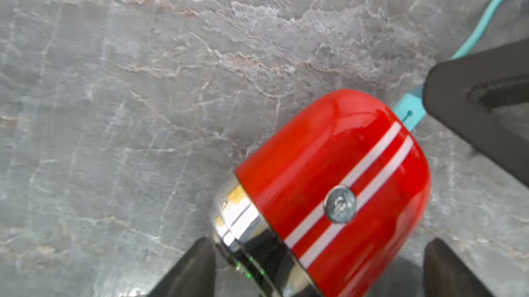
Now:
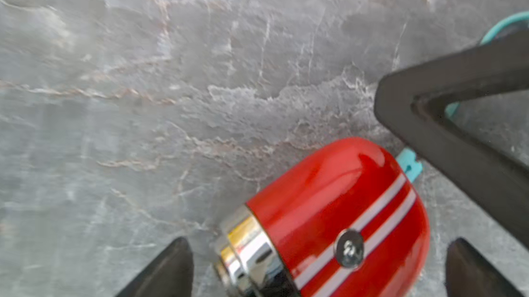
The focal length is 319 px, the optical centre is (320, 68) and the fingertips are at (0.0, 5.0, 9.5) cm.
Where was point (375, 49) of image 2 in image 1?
out of view
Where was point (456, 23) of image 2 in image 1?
out of view
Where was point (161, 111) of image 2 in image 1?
[183, 21]
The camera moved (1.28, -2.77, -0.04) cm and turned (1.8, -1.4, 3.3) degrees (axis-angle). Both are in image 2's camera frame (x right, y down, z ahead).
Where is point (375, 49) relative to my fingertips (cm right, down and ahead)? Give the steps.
In image 1: out of view, so can't triangulate
Estimated depth ≈ 15.4 cm
Right of the camera = (x - centre x) × depth / focal length = (375 - 320) × 15.4 / 319 = 2.7 cm
Down from the camera = (y - centre y) × depth / focal length = (49 - 68) × 15.4 / 319 = -0.9 cm
From the fingertips = (right, down, depth) - fingertips = (2.7, -0.9, 15.4) - (0.0, 5.0, 9.5) = (2.7, -5.9, 5.9) cm
Between the fingers? no
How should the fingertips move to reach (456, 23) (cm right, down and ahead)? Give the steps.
In image 1: out of view, so can't triangulate
Estimated depth ≈ 16.4 cm
Right of the camera = (x - centre x) × depth / focal length = (456 - 320) × 16.4 / 319 = 7.0 cm
Down from the camera = (y - centre y) × depth / focal length = (23 - 68) × 16.4 / 319 = -2.3 cm
From the fingertips = (right, down, depth) - fingertips = (7.0, -2.3, 16.4) - (0.0, 5.0, 9.5) = (7.0, -7.3, 6.9) cm
Between the fingers? no
